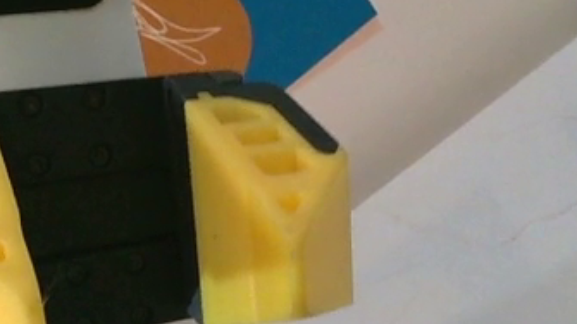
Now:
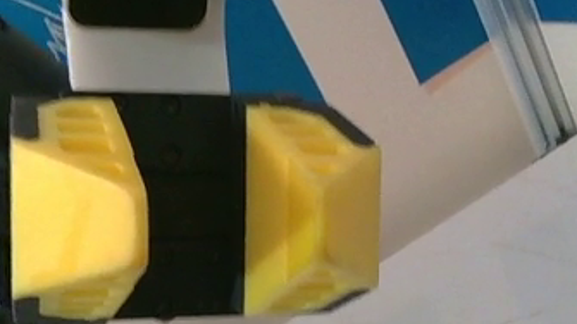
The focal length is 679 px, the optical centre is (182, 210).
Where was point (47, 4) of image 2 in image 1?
out of view
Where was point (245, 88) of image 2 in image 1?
out of view
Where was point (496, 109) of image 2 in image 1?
out of view
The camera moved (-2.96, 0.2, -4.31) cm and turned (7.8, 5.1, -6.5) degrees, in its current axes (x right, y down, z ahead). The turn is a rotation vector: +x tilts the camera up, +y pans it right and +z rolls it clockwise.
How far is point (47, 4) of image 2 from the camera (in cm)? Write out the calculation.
In image 1: out of view, so can't triangulate
Depth ≈ 69.0 cm
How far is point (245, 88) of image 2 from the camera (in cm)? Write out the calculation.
In image 1: out of view, so can't triangulate
Depth ≈ 75.4 cm
